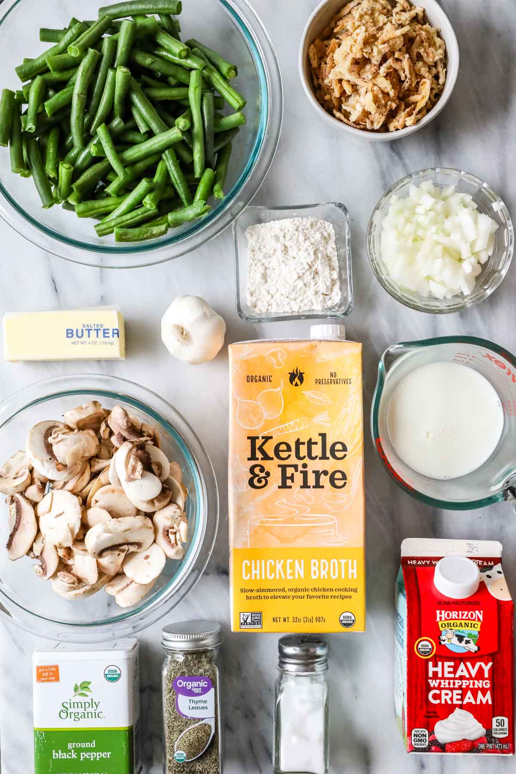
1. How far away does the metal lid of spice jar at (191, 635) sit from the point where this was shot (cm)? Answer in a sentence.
The camera sees the metal lid of spice jar at (191, 635) at a depth of 68.4 cm.
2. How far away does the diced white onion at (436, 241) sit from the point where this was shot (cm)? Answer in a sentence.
The camera sees the diced white onion at (436, 241) at a depth of 69.5 cm.
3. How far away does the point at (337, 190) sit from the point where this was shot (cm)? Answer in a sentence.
The camera sees the point at (337, 190) at a depth of 74.1 cm.
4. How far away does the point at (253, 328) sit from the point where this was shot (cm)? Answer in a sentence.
The camera sees the point at (253, 328) at a depth of 74.1 cm.
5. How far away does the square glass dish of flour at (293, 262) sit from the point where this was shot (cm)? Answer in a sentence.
The camera sees the square glass dish of flour at (293, 262) at a depth of 71.1 cm.
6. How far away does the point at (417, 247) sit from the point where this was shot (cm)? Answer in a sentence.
The camera sees the point at (417, 247) at a depth of 69.9 cm.
